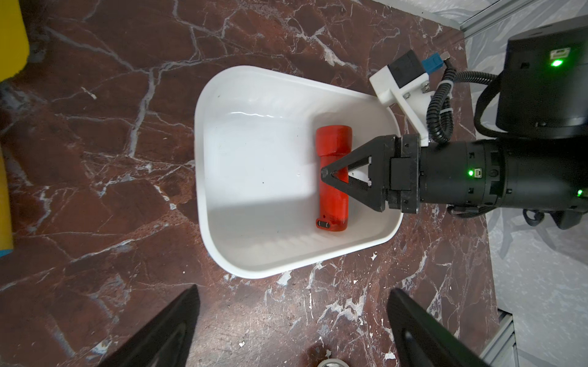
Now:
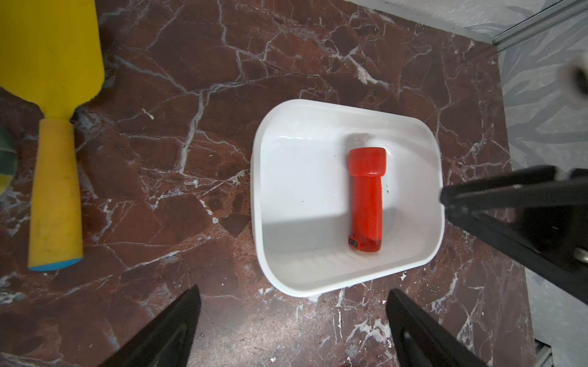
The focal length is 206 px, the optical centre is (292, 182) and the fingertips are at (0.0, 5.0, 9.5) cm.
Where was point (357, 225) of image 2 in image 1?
[324, 206]
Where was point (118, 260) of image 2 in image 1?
[61, 252]
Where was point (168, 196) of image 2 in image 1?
[117, 182]
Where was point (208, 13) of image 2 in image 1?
out of view
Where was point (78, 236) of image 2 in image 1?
[6, 226]
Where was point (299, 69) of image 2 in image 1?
[261, 48]
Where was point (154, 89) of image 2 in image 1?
[95, 66]
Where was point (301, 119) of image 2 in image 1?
[257, 91]
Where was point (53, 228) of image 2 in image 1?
out of view
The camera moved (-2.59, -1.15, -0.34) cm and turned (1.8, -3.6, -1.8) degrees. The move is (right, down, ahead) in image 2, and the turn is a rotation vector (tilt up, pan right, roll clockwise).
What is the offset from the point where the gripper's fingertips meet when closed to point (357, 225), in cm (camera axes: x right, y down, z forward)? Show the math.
In image 1: (324, 206)
Lens distortion: small
Without the rotation = (324, 206) rotated by (-1.8, 3.6, 1.8) degrees = (337, 214)
Shift in x = 337 - 357 = -20 px
Pixels from centre = 337 - 292 = 45 px
Depth = (focal length × move right - pixels from centre × move ahead) / shift = (206 × (-2.59) - 45 × (-0.34)) / (-20) = (-533.54 - (-15.3)) / (-20) = -518.24 / (-20) = 25.9 cm
Right of the camera ≈ 8.1 cm
Down from the camera ≈ 5.1 cm
Offset = (right, down, depth) - fingertips = (8.1, 5.1, 25.9) - (0.0, 5.0, 9.5) = (8.1, 0.1, 16.4) cm
Would the fingertips close on that exact spot? no
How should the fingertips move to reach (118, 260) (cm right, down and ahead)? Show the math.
In image 1: (61, 252)
Lens distortion: small
Without the rotation = (61, 252) rotated by (-1.8, 3.6, 1.8) degrees = (84, 248)
Shift in x = 84 - 118 = -34 px
Pixels from centre = 84 - 292 = -208 px
Depth = (focal length × move right - pixels from centre × move ahead) / shift = (206 × (-2.59) - (-208) × (-0.34)) / (-34) = (-533.54 - 70.72) / (-34) = -604.26 / (-34) = 17.8 cm
Right of the camera ≈ -15.1 cm
Down from the camera ≈ 6.3 cm
Offset = (right, down, depth) - fingertips = (-15.1, 6.3, 17.8) - (0.0, 5.0, 9.5) = (-15.1, 1.3, 8.3) cm
Would the fingertips close on that exact spot? no
